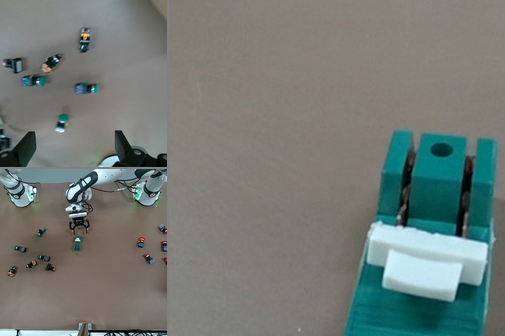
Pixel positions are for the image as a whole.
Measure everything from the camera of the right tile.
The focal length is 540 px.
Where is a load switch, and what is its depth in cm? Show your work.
Pixel: (423, 318)
Edges: (358, 279), (488, 291)
Size in the image = sqrt((488 - 358)^2 + (291 - 279)^2) = 131 px
True size ≈ 4.3 cm
Depth = focal length * true size / size in the image = 540 * 4.3 / 131 = 17.7 cm
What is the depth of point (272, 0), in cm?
42.5
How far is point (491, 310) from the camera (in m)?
0.207
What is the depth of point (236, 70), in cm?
34.8
